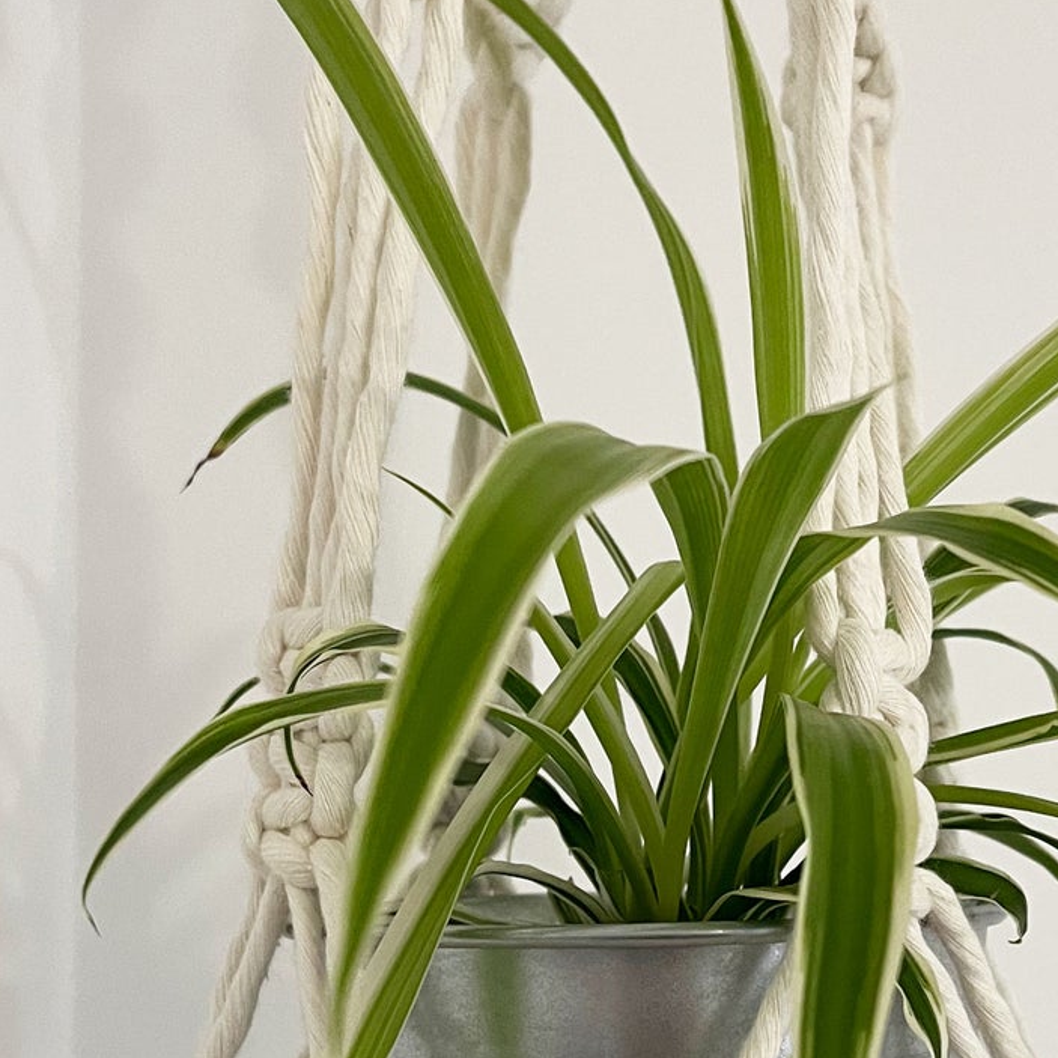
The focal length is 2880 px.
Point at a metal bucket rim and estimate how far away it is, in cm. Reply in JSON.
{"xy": [652, 935], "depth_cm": 56.1}
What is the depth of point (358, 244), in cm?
59.7
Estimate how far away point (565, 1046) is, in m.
0.567
